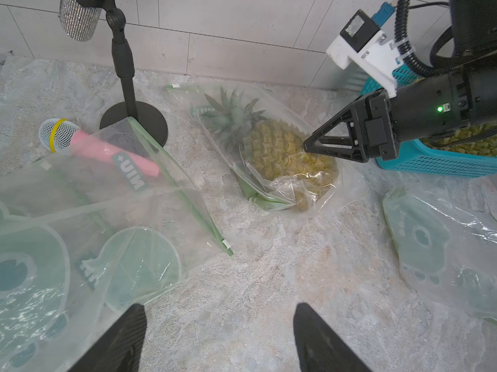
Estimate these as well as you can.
Is the bagged pineapple near (x=257, y=133) higher or lower than the gripper's aim point in the wrist camera, and by what distance in cm?
Answer: up by 0.5 centimeters
After a 50 centimeters push forward along its pointing axis, is the end effector still shy of the green zip strip near (x=140, y=132)?
A) No
B) Yes
Answer: A)
sideways and vertical correction to aim the gripper at the green zip strip near (x=140, y=132)?
A) right by 12.8 centimeters, up by 0.5 centimeters
B) left by 12.8 centimeters, up by 0.5 centimeters
Answer: B)
how much left or right till im lined up with the bagged pineapple near (x=257, y=133)
A) right by 5.5 centimeters
B) left by 5.5 centimeters
Answer: A)
Estimate the camera's range to the bagged pineapple near (x=257, y=133).
A) 243.2 centimeters
B) 125.8 centimeters
C) 65.0 centimeters
D) 33.6 centimeters
Answer: D)
